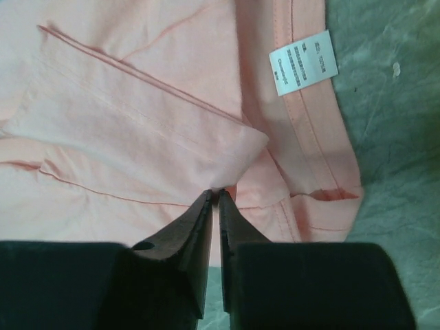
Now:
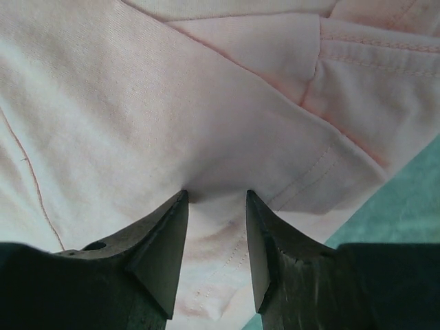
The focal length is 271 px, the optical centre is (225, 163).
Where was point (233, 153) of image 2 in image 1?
out of view
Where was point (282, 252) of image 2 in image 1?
on the gripper
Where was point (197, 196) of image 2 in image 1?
moved
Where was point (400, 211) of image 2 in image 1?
out of view
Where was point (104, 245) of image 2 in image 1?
on the gripper
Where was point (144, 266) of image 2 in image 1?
on the gripper
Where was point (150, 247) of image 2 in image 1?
on the gripper
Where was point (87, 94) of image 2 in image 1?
out of view
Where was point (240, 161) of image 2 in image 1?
out of view
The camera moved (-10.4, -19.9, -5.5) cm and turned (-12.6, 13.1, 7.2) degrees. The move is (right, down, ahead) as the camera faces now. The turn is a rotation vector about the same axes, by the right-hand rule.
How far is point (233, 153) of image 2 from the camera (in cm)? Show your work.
In image 1: out of view, so can't triangulate
Estimated depth ≈ 13.3 cm
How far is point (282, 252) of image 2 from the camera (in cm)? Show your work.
In image 1: it moves with the camera, so can't triangulate
Estimated depth ≈ 6.5 cm
